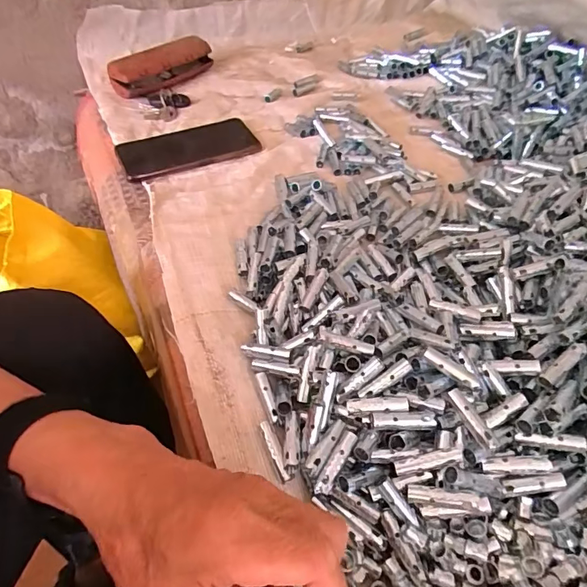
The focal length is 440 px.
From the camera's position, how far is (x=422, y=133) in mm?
583

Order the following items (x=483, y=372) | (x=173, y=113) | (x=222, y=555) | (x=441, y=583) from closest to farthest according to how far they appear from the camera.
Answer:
(x=222, y=555) → (x=441, y=583) → (x=483, y=372) → (x=173, y=113)

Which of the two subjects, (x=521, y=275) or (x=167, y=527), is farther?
(x=521, y=275)

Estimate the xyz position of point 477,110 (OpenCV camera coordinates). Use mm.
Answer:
(253, -252, 604)

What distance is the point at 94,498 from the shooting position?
0.215 meters

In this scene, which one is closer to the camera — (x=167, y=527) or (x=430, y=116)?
(x=167, y=527)

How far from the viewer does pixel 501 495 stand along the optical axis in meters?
0.272

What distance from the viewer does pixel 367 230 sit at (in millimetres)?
450

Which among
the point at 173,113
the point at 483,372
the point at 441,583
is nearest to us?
the point at 441,583

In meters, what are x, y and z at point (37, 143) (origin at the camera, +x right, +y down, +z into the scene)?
(-0.427, -0.250, 0.731)

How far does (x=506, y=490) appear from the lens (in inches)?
10.78

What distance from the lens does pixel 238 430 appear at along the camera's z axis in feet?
0.995

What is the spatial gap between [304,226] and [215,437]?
21.9cm

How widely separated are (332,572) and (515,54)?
2.400ft

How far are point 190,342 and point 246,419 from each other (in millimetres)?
78

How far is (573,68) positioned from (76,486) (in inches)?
28.98

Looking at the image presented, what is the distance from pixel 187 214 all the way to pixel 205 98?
11.27 inches

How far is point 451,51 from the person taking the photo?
69.2 centimetres

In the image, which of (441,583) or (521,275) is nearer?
(441,583)

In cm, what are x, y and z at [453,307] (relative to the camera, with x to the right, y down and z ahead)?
(13.2, 1.2, 36.2)

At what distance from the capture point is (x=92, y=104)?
634mm

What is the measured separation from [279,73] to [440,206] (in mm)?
374

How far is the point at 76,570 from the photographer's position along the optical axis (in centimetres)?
58.3
